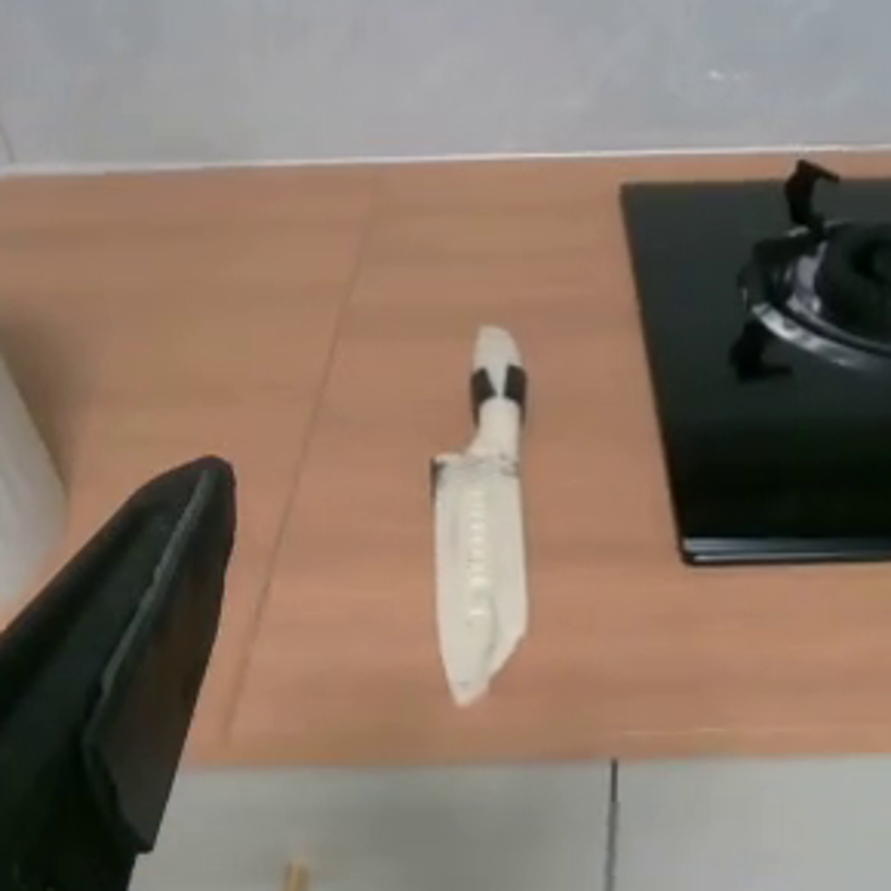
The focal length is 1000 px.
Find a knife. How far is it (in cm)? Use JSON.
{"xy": [483, 520], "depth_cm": 45.8}
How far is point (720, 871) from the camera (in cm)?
46.2
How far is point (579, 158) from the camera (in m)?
0.81
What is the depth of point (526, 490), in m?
0.49
